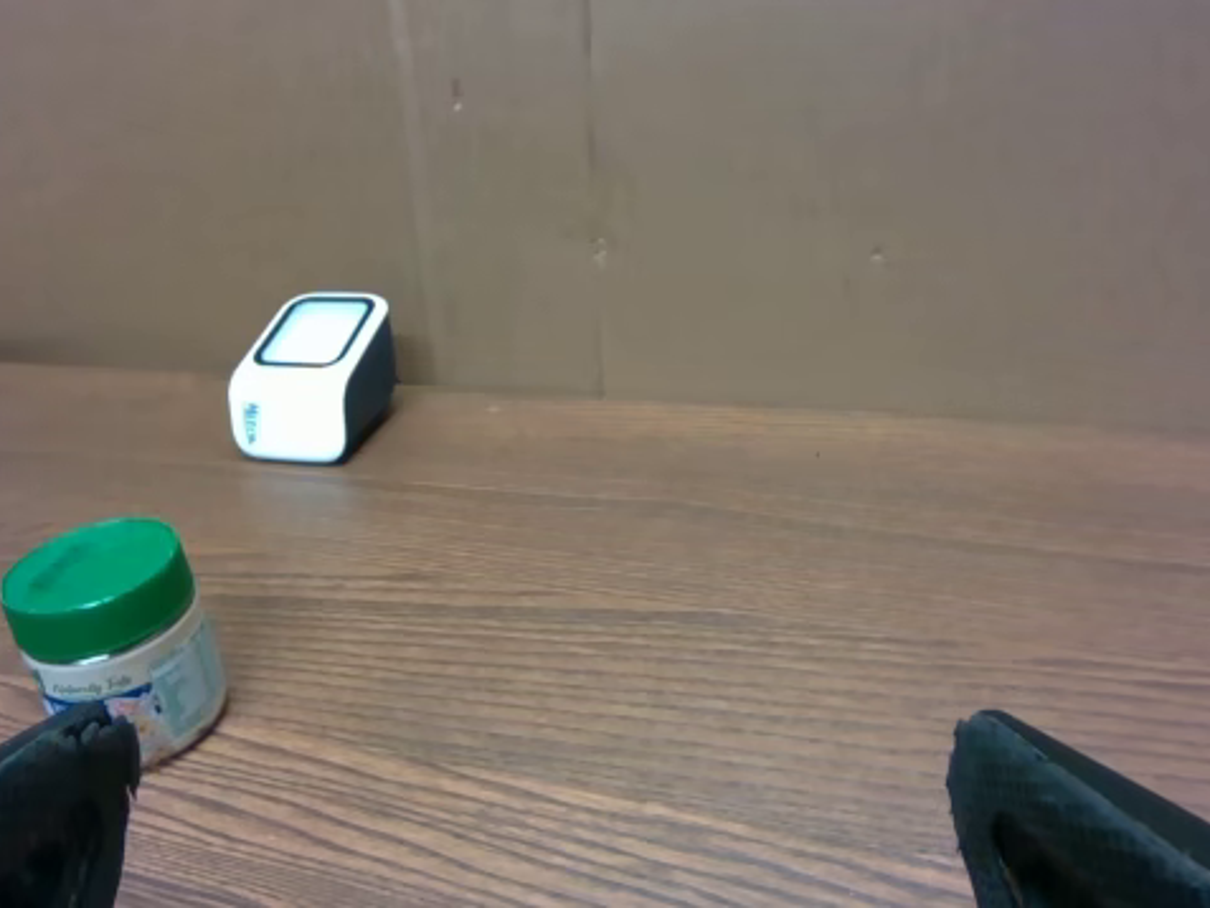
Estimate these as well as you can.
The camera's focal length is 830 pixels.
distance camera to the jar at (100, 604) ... 29.7 cm
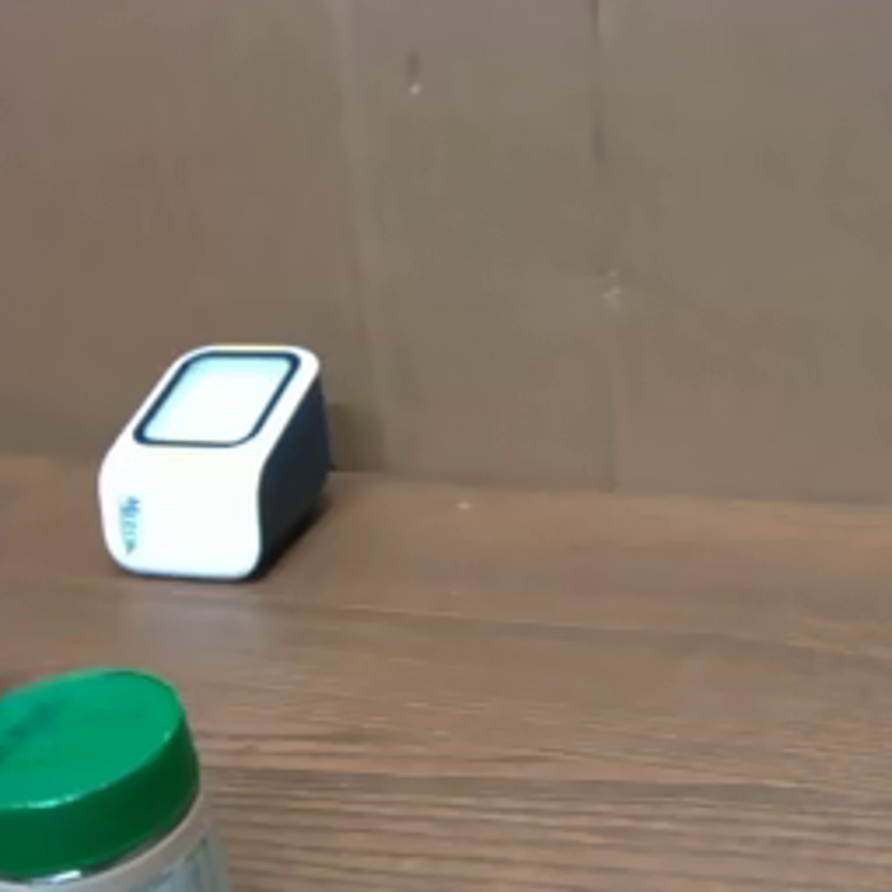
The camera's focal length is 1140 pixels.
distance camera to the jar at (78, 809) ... 28.8 cm
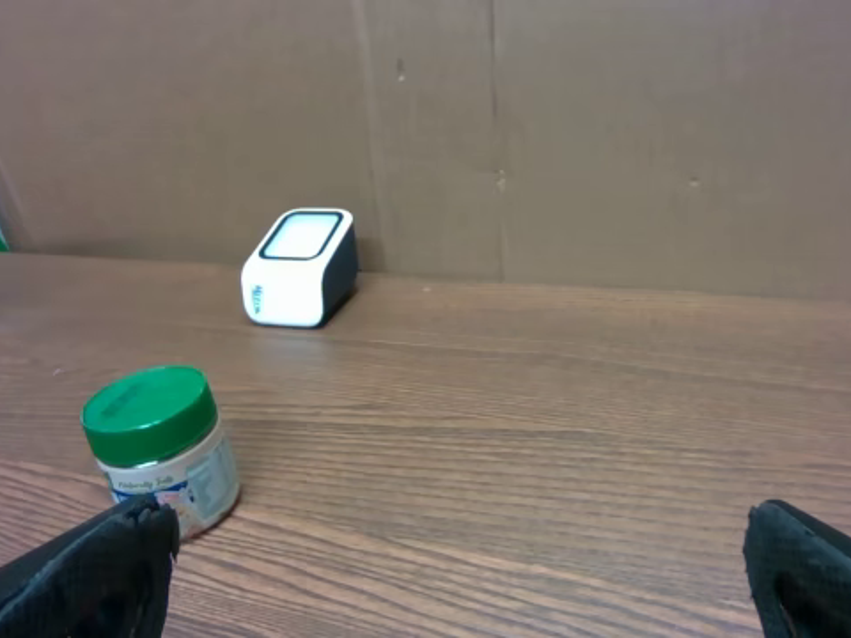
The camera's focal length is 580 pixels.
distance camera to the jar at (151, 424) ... 29.8 cm
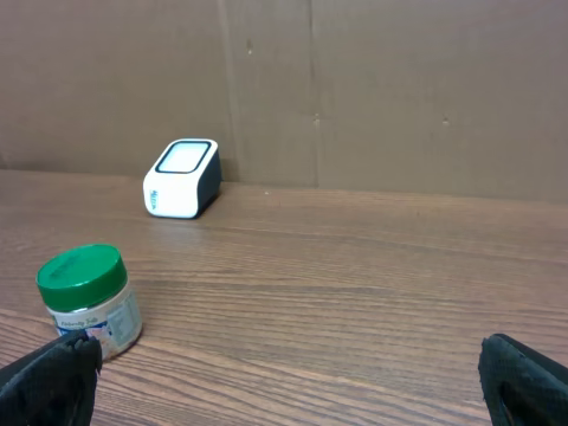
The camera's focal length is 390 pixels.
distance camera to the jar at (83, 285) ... 29.8 cm
